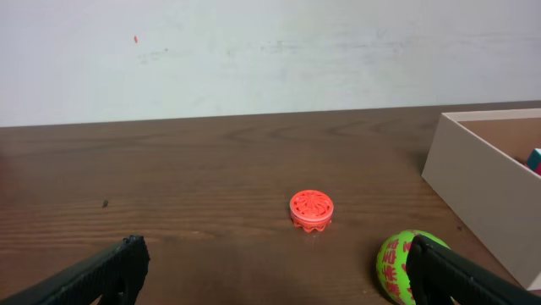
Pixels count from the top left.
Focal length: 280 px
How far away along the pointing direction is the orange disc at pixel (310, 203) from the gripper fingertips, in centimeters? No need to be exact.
roughly 20 cm
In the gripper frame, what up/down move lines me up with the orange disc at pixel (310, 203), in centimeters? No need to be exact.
down 13 cm
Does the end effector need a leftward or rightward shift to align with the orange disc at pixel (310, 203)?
right
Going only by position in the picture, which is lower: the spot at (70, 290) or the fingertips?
the spot at (70, 290)
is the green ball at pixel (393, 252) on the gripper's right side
yes
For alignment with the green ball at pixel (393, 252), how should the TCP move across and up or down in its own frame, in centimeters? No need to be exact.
right 10 cm and down 11 cm
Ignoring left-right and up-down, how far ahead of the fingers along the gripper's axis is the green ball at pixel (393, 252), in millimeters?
roughly 101 mm
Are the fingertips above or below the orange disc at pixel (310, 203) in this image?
below
